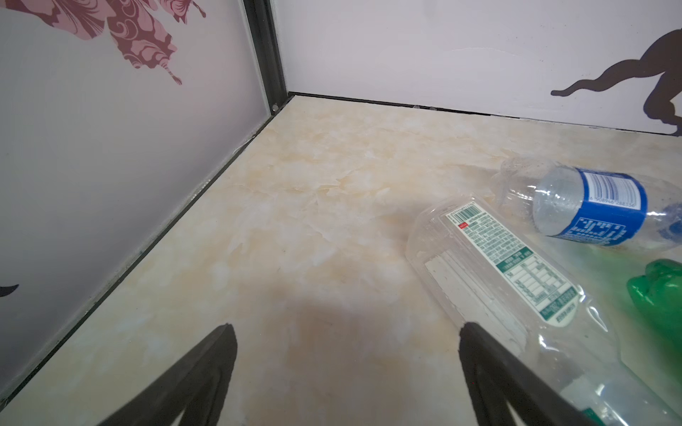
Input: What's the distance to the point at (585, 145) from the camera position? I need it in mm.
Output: The camera is 313 mm from the point at (585, 145).
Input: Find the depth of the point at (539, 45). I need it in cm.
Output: 33.5 cm.
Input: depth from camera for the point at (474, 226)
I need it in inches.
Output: Around 6.0 in.
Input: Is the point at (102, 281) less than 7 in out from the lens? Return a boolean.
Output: False
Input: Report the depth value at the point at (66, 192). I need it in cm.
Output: Close to 20.9 cm.
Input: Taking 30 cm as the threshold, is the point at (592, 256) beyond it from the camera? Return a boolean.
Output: False
